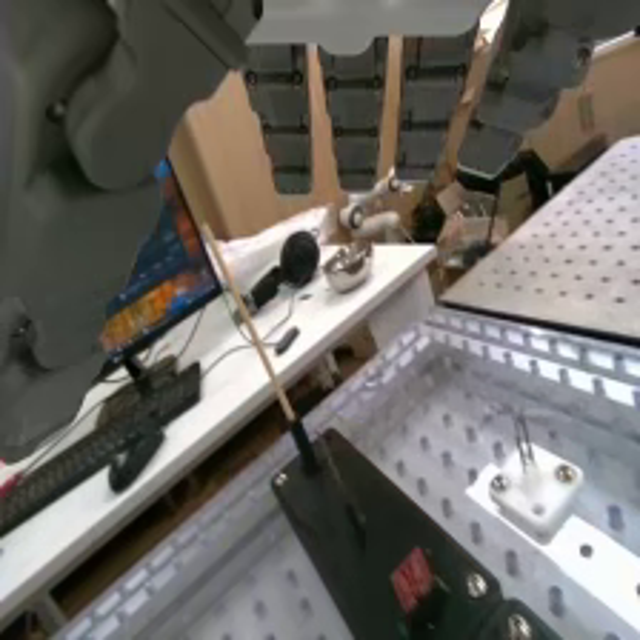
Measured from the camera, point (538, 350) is 33 centimetres away.
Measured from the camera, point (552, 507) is 21 centimetres away.
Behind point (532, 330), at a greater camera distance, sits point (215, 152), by 212 centimetres.
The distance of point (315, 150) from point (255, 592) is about 268 centimetres.
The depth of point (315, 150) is 274 centimetres.
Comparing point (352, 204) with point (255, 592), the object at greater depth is point (352, 204).
